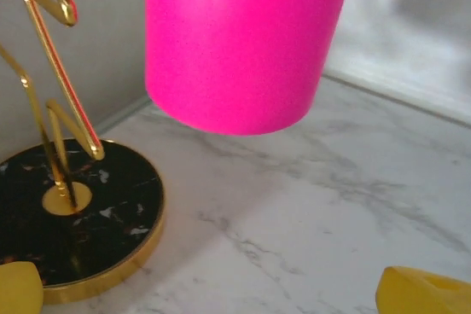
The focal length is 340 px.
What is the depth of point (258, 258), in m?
0.262
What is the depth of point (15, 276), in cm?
8.4
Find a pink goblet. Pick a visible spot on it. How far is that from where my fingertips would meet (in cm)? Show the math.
Where the fingertips would meet: at (208, 281), depth ≈ 9.5 cm
Pink goblet: at (241, 51), depth ≈ 12.8 cm
Forward = object depth - fingertip depth = 12.8 - 9.5 = 3.3 cm
Right of the fingertips ≈ 1.3 cm
Down from the fingertips ≈ -7.8 cm
Straight-line distance = √(forward² + right² + down²) = √(3.3² + 1.3² + (-7.8)²) = 8.6 cm
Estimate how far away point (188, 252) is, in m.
0.260
